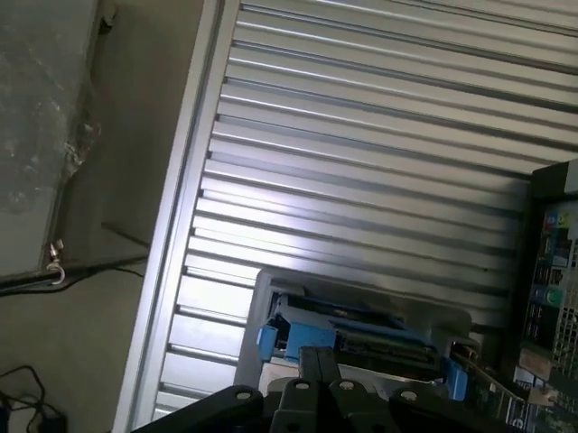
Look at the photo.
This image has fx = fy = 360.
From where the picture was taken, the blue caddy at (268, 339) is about 19.1 cm away.
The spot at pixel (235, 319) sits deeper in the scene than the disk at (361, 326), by 12.1 cm.
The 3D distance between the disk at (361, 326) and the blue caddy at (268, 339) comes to 7.3 cm.
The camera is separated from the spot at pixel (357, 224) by 35.7 cm.
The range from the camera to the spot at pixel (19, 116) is 102.1 cm.
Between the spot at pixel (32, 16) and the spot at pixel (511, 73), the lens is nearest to the spot at pixel (511, 73).
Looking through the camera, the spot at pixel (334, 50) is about 36.8 cm away.
